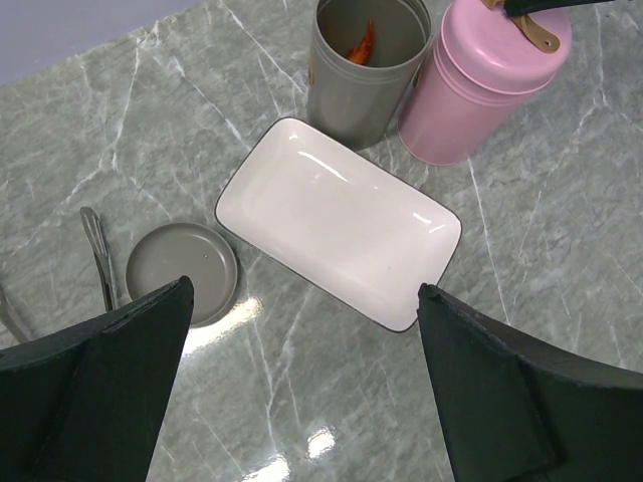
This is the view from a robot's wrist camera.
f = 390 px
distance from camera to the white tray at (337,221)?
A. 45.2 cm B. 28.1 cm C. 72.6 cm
A
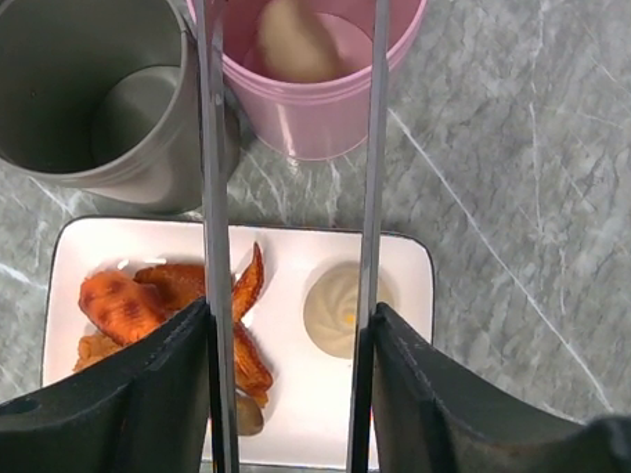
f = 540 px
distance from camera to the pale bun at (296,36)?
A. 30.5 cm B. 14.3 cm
A
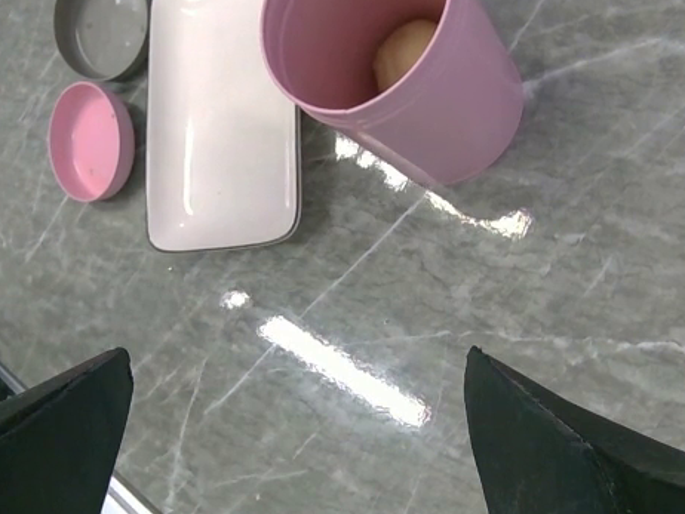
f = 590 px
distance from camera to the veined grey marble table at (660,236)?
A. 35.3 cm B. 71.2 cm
A
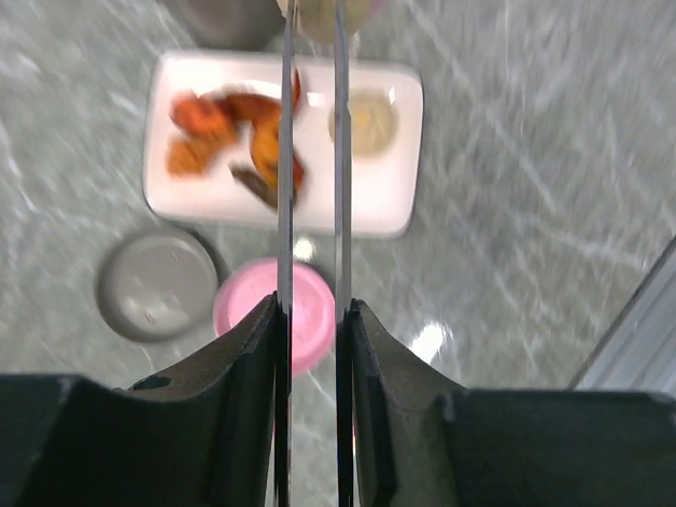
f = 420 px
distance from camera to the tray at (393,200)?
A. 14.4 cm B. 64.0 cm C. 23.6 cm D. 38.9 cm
D
